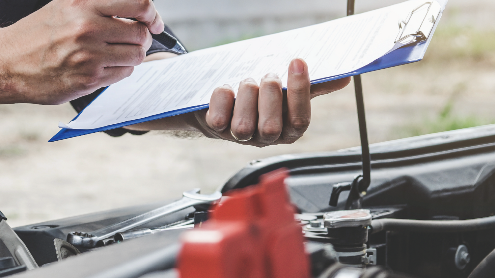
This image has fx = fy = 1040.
Q: In the real world, how long is the clipboard @ (399, 54) in meters? No need to be exact.
A: I make the clipboard @ (399, 54) about 0.30 metres.
Q: If you measured the blue clipboard backing @ (379, 64) with a tape, what would you get along its longest side in meters? No need to be exact.
A: close to 0.29 metres
Q: What's the as-the-crow-flies distance from the white paper form @ (244, 64) to the blue clipboard backing @ (379, 64) in meters? No need to be exact.
A: About 0.17 metres, straight-line.
Q: What is the depth value of the blue clipboard backing @ (379, 64) in meters? No need to be exact.
A: That's 0.76 metres.
Q: I'm trying to figure out if the white paper form @ (244, 64) or the clipboard @ (399, 54) is closer to the camera. Which?
A: The clipboard, I think.
